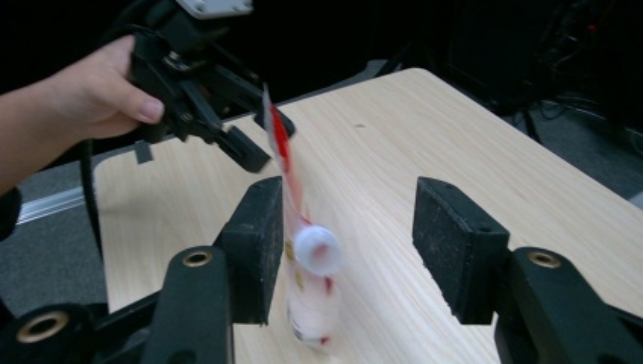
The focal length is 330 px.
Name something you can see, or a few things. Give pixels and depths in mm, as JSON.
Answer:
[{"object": "white plastic cap", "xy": [316, 249], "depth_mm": 156}]

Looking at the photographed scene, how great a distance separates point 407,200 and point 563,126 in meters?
1.506

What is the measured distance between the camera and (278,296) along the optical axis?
33.3 centimetres

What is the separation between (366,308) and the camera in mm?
324

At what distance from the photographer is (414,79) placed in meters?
0.620

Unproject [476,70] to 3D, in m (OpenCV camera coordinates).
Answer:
(0.682, -0.486, 1.435)

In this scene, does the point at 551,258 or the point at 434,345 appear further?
the point at 434,345

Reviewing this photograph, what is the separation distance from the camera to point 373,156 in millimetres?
474

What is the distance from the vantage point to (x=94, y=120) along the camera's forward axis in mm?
270

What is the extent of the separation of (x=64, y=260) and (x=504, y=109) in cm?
181.1

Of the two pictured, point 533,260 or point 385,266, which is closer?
point 533,260

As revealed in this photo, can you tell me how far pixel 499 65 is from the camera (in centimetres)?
138.4

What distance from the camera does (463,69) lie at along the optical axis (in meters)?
1.453

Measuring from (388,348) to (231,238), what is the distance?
0.281 meters

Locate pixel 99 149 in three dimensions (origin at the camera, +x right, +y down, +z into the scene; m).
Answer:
(-0.833, -0.121, 1.230)

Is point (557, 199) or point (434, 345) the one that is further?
point (557, 199)

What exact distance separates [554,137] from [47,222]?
2023 mm

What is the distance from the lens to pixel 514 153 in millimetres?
481
